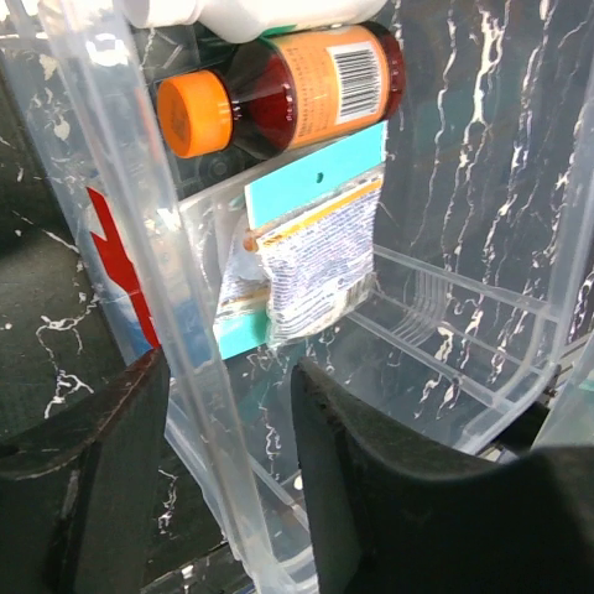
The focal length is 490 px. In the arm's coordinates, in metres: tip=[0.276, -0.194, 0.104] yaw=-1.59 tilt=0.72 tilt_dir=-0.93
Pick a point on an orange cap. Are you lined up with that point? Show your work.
Orange cap: pixel (194, 108)
Going straight down, the gripper lands at: (117, 270)
Error right in the image ≈ 0.021 m
Error up in the image ≈ 0.069 m
Image right, in the arm's axes = (cos(yaw), sin(yaw)) = (cos(-1.59), sin(-1.59)) = (-0.019, -1.000)
Image up, in the arm's axes = (-sin(yaw), cos(yaw)) = (1.000, -0.019)
Move = error right · image right + error up · image up = 0.021 · (-0.019, -1.000) + 0.069 · (1.000, -0.019) = (0.069, -0.022) m
New position = tip + move = (0.276, -0.194) + (0.069, -0.022) = (0.345, -0.216) m
Distance to move = √(0.069² + (-0.022)²) = 0.072 m
Lined up (within 0.02 m)? 0.072 ≥ 0.02, so no
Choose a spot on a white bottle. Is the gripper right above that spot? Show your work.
White bottle: pixel (238, 21)
Going straight down, the gripper lands at: (117, 270)
Error right in the image ≈ 0.035 m
Error up in the image ≈ 0.096 m
Image right, in the arm's axes = (cos(yaw), sin(yaw)) = (cos(-1.59), sin(-1.59)) = (-0.019, -1.000)
Image up, in the arm's axes = (-sin(yaw), cos(yaw)) = (1.000, -0.019)
Move = error right · image right + error up · image up = 0.035 · (-0.019, -1.000) + 0.096 · (1.000, -0.019) = (0.095, -0.037) m
New position = tip + move = (0.276, -0.194) + (0.095, -0.037) = (0.371, -0.231) m
Distance to move = √(0.095² + (-0.037)²) = 0.102 m
Lined up (within 0.02 m)? 0.102 ≥ 0.02, so no
